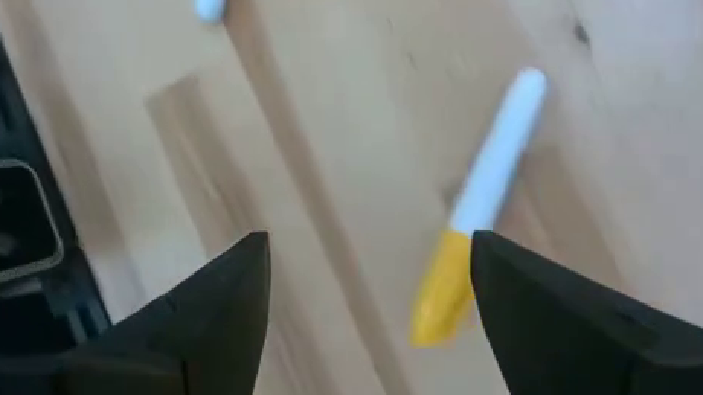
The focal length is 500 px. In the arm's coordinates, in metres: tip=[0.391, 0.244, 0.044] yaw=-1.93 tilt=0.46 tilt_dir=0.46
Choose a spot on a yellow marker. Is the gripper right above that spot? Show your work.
Yellow marker: pixel (479, 209)
Spot straight below the gripper: (411, 212)
Gap right in the image ≈ 0.020 m
Gap up in the image ≈ 0.003 m
Image right, in the arm's axes = (cos(yaw), sin(yaw)) = (cos(-1.93), sin(-1.93)) = (-0.352, -0.936)
Image up, in the arm's axes = (-sin(yaw), cos(yaw)) = (0.936, -0.352)
Move = gap right × image right + gap up × image up = 0.020 × (-0.352, -0.936) + 0.003 × (0.936, -0.352) = (-0.004, -0.020) m
New position = tip + move = (0.391, 0.244) + (-0.004, -0.020) = (0.387, 0.224) m
Distance to move = √((-0.004)² + (-0.020)²) = 0.02040 m
Lined up (within 0.02 m)? 0.02040 ≥ 0.02, so no
